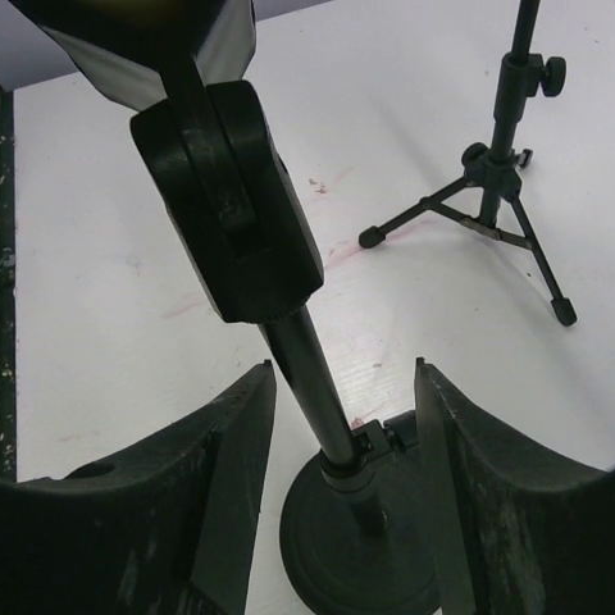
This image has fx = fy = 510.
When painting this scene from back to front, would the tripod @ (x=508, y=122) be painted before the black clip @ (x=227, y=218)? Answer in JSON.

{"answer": "yes"}

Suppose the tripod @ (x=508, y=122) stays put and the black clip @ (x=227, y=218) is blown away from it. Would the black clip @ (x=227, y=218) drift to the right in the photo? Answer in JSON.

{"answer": "no"}

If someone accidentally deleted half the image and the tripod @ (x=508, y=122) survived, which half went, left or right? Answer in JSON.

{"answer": "left"}

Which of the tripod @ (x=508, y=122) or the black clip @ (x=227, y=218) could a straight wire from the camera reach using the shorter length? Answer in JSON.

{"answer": "the black clip"}

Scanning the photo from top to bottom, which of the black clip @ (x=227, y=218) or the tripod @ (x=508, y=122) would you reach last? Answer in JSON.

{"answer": "the black clip"}

